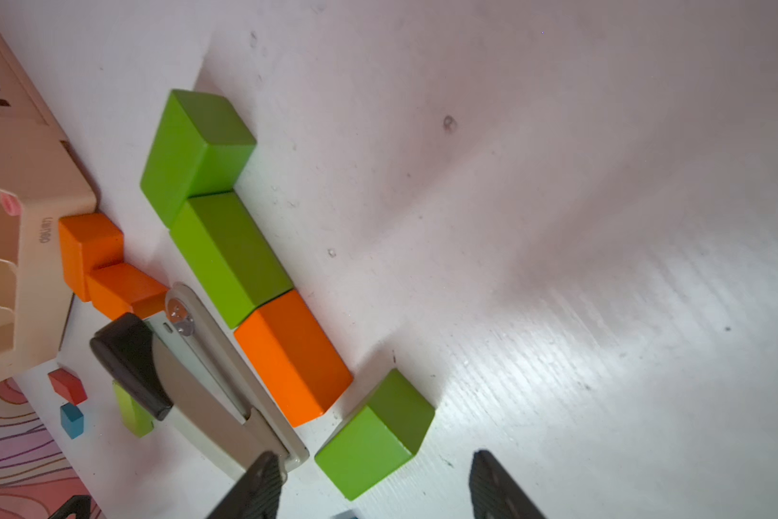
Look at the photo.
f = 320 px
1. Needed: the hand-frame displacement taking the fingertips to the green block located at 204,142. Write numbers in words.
left: eight centimetres / up: eight centimetres / forward: nine centimetres
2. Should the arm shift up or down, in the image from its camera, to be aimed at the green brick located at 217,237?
up
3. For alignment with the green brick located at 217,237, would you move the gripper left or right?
left
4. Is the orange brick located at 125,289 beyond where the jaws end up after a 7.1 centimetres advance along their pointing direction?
yes
